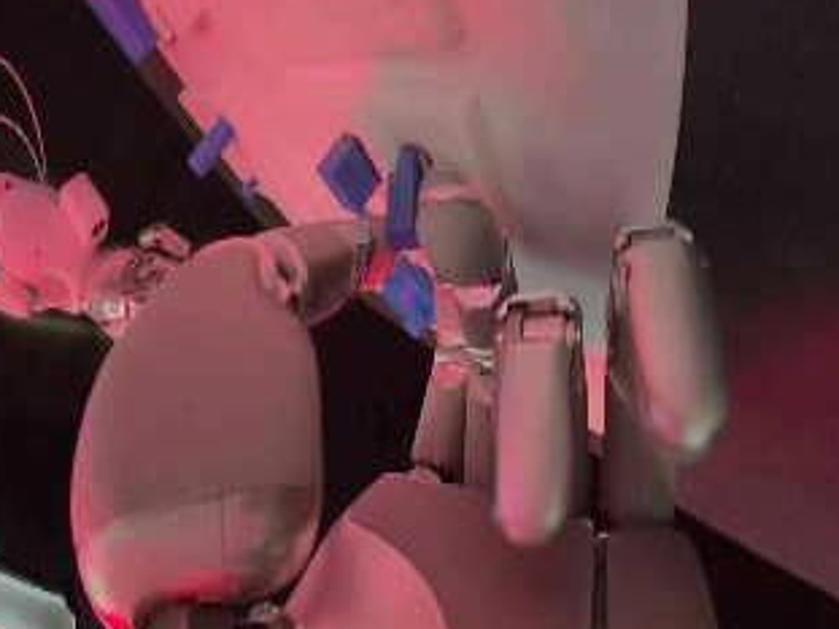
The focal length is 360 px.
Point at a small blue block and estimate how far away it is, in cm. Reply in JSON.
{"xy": [346, 171], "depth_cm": 13.7}
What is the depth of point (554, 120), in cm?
8.0
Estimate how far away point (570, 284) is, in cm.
12.4
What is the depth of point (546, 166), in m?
0.09
